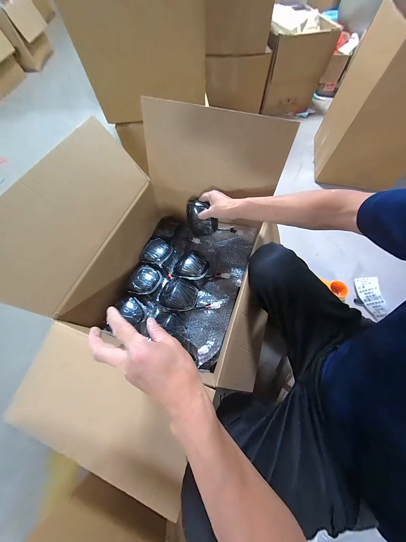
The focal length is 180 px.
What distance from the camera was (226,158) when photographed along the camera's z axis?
0.498 meters

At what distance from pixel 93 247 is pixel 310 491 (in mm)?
743

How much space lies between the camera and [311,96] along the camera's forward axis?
1.637 metres

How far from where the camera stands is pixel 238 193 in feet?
1.886

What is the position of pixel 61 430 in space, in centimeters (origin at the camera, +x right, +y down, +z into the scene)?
(-28.4, 32.0, 36.1)

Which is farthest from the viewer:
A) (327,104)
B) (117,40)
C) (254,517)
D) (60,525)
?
(327,104)

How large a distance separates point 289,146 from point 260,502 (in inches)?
24.09

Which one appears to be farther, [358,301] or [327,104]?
[327,104]

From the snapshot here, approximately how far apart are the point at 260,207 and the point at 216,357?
47.0 centimetres

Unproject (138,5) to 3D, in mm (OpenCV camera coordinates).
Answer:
(-217, -891, 606)

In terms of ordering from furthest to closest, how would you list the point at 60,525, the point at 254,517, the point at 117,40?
the point at 117,40, the point at 60,525, the point at 254,517

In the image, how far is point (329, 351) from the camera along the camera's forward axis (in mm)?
409

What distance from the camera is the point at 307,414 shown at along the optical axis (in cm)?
38.0

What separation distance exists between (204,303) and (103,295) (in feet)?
1.087

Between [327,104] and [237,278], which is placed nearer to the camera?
[237,278]

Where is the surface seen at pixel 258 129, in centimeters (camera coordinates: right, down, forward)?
(12.9, -33.2, 42.4)

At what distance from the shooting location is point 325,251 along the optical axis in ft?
3.125

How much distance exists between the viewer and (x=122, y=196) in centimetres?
60.1

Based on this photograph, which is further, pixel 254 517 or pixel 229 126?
pixel 229 126

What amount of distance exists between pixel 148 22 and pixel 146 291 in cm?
97.9

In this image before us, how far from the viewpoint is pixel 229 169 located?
1.712 feet

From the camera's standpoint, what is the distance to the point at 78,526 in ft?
1.352

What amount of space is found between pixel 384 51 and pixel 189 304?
1.596 m
